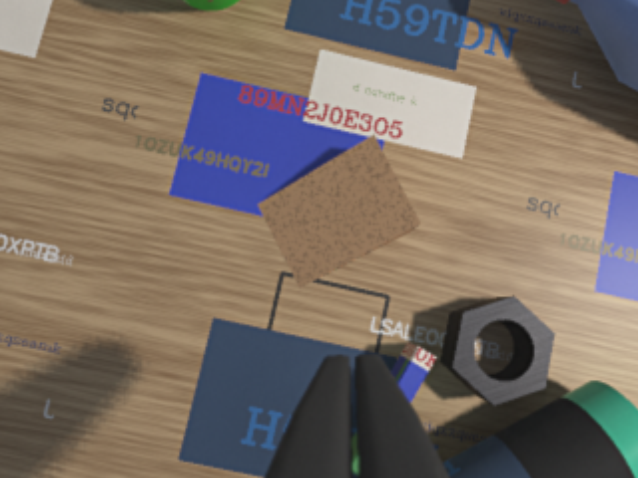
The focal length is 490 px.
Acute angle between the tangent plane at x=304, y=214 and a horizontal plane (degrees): 21°
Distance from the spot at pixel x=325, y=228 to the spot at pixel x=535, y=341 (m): 0.097m
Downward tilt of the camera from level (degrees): 82°
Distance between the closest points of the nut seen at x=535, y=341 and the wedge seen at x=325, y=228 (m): 0.040m
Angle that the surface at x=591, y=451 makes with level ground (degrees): 27°
